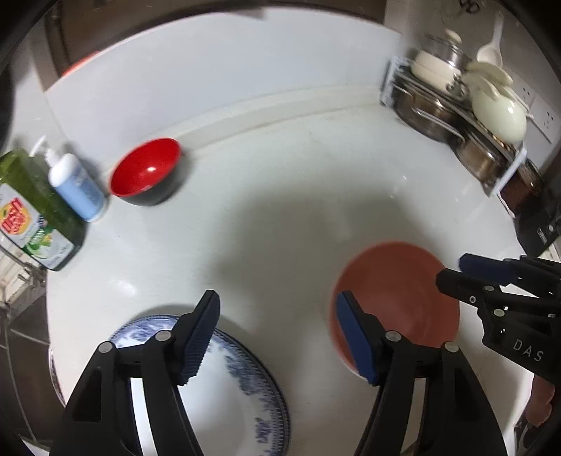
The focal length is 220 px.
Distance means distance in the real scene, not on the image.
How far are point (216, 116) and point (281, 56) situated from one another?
160 mm

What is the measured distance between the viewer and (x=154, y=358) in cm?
5.8

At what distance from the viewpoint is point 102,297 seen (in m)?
0.208

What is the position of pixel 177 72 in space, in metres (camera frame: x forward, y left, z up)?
(0.223, 0.151, 0.248)

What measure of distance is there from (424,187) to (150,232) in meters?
0.438

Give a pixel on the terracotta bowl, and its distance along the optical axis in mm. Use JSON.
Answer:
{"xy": [396, 298], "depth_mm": 184}

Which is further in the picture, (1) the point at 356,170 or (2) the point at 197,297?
(1) the point at 356,170

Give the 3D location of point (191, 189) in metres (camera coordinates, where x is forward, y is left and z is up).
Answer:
(0.294, 0.128, 0.072)

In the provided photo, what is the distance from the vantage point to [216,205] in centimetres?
27.8

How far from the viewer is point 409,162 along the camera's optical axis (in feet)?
1.105

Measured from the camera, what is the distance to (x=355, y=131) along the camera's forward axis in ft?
1.238

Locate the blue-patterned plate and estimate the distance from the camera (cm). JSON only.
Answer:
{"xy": [242, 386], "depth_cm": 15.3}

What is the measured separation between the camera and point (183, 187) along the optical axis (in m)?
0.296

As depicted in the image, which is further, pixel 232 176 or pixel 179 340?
pixel 232 176

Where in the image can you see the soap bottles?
[53, 200]

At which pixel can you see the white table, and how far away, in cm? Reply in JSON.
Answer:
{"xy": [281, 196], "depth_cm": 28.5}

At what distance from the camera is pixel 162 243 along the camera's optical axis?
249 millimetres

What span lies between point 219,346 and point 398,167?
382mm

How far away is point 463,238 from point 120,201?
1.876ft

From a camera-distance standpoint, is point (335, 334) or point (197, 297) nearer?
point (335, 334)

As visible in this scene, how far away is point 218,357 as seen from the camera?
6.55 inches

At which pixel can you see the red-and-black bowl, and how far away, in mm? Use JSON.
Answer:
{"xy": [147, 172], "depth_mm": 283}
